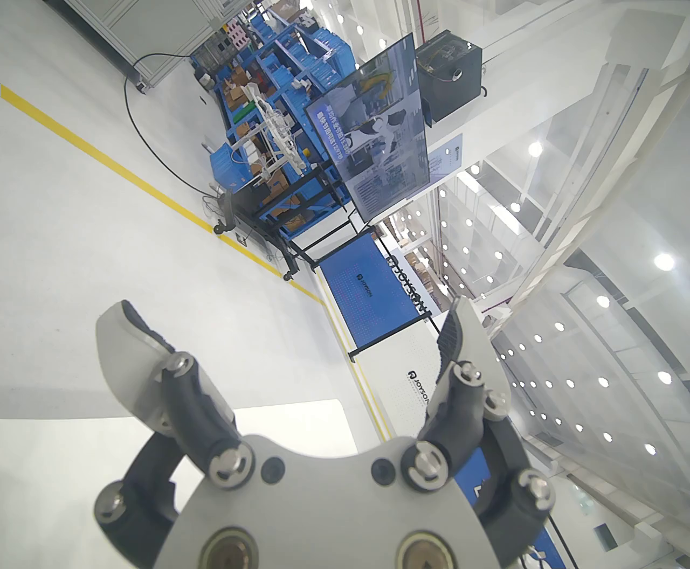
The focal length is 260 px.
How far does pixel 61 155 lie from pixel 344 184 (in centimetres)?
191.4

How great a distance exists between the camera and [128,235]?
119.8 centimetres

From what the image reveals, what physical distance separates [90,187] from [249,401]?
1.28 metres

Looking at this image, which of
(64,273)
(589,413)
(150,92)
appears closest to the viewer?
(64,273)

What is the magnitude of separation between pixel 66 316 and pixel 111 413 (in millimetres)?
350

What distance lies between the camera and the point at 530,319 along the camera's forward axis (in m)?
6.18

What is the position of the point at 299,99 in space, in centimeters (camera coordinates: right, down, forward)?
(-39.1, -247.8, 328.9)

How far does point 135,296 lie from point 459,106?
137.83 inches

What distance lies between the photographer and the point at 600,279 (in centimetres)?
422.6

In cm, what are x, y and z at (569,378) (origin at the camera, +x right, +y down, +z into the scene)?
(559.6, 208.6, 569.8)

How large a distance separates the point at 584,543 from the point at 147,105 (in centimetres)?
872.4

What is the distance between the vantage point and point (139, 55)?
189.6 centimetres

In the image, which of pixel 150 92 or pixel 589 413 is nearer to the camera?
pixel 150 92

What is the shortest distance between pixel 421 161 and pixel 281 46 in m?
3.43

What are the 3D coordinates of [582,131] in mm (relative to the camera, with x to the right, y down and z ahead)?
(3399, -2122, 3165)

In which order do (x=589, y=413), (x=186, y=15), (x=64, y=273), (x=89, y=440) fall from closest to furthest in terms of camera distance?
(x=89, y=440) < (x=64, y=273) < (x=186, y=15) < (x=589, y=413)

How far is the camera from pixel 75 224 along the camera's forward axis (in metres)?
0.97

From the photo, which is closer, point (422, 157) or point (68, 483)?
point (68, 483)

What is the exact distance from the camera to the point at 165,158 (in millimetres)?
1875

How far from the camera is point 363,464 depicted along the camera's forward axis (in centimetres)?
5.9

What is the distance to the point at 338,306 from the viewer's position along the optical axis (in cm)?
361.8

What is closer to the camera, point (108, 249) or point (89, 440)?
point (89, 440)

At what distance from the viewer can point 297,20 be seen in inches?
163.03
